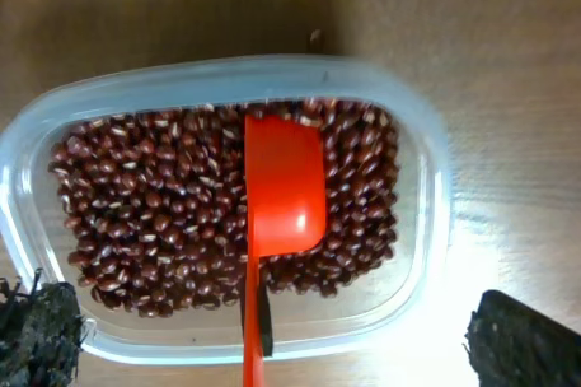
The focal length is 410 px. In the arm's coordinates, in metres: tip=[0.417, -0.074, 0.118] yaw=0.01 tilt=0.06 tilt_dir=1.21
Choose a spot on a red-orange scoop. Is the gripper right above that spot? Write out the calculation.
Red-orange scoop: at (282, 144)
Going straight down, the gripper lands at: (278, 197)
Error right in the picture: about 0.002 m
Error up in the picture: about 0.017 m
Picture right, in the arm's axes = (cos(yaw), sin(yaw)) = (cos(0.01), sin(0.01)) = (1.000, 0.010)
Picture up, in the arm's axes = (-sin(yaw), cos(yaw)) = (-0.010, 1.000)
Move = error right * picture right + error up * picture up = 0.002 * (1.000, 0.010) + 0.017 * (-0.010, 1.000) = (0.002, 0.017) m
Goal = tip + move = (0.417, -0.074) + (0.002, 0.017) = (0.419, -0.057) m
Distance to move = sqrt(0.002^2 + 0.017^2) = 0.017 m
Lined up (within 0.02 m)? 0.017 < 0.02, so yes
